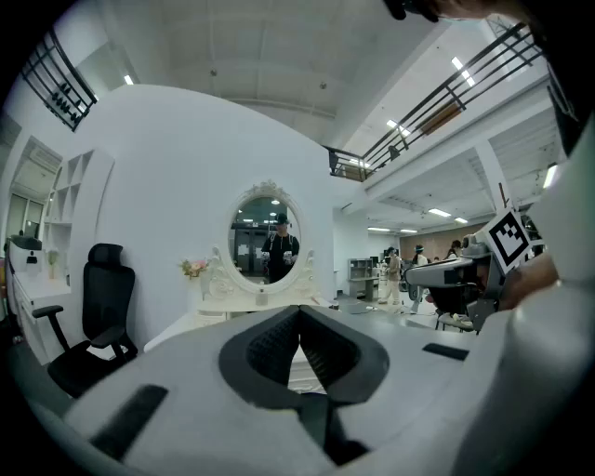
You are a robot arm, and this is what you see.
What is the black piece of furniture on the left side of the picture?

It is an office chair with armrests.

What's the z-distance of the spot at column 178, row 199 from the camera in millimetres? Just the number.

740

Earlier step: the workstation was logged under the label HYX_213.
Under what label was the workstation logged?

HYX_213

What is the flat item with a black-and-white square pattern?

It is a printed fiducial marker, similar to a QR code.

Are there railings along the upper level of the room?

Yes, there are.

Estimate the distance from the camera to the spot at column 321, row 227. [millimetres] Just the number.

978

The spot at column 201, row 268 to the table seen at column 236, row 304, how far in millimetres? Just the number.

278

